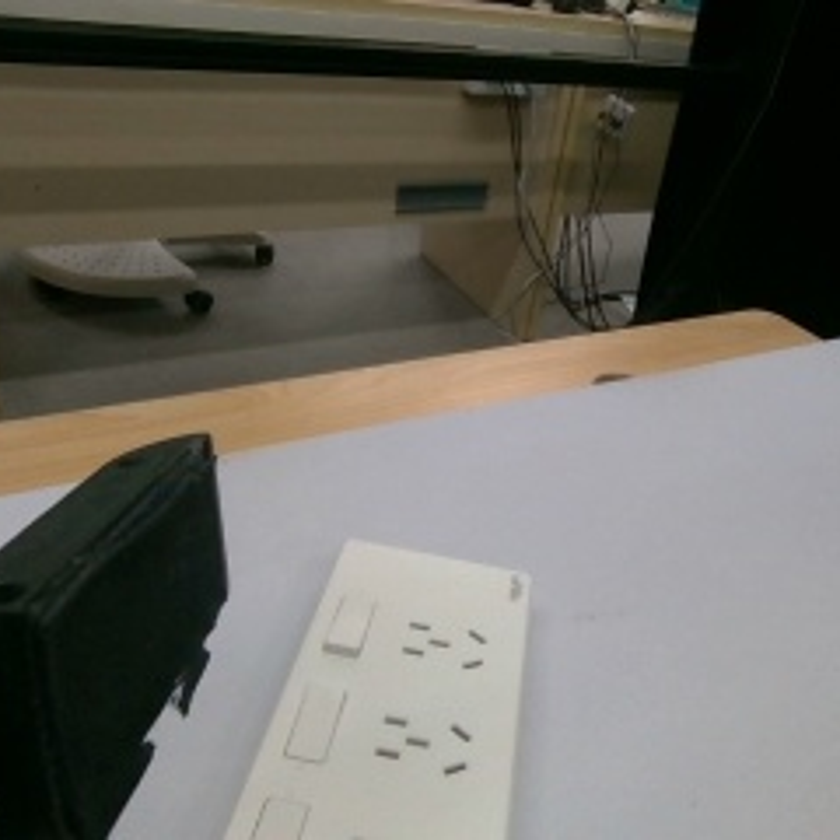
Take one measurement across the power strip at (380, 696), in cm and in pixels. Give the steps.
Actual size ≈ 8.4 cm
Opposite edges: (284, 688), (517, 709)
Size in the image = √((517 - 284)² + (709 - 688)²) = 234 px
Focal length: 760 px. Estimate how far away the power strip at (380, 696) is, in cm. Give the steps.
Depth = focal length · actual size / size in the image = 760 · 8.4 / 234 = 27.3 cm
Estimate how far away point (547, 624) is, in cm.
34.0
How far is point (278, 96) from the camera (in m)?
1.324
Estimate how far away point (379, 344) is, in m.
1.817
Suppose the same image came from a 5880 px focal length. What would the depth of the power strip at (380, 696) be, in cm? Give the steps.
Depth = focal length · actual size / size in the image = 5880 · 8.4 / 234 = 211.1 cm
